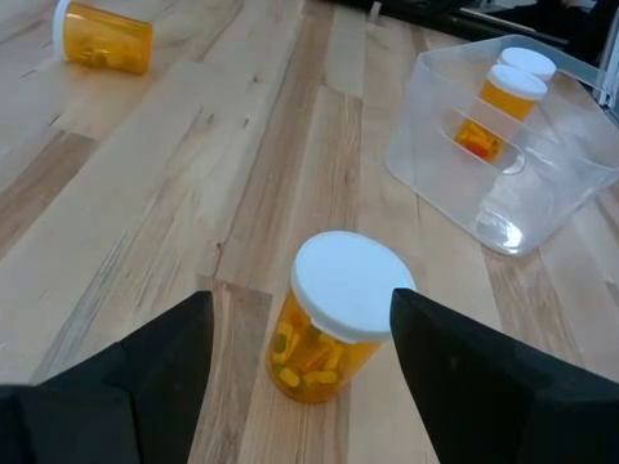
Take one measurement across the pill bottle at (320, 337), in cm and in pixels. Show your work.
Physical span ≈ 7.8 cm
Edge pixels: (290, 397), (371, 240)
Span in the image = √((371 - 290)² + (397 - 240)²) = 177 px
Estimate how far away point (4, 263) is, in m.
0.20
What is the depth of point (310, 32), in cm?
50.2
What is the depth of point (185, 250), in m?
0.23
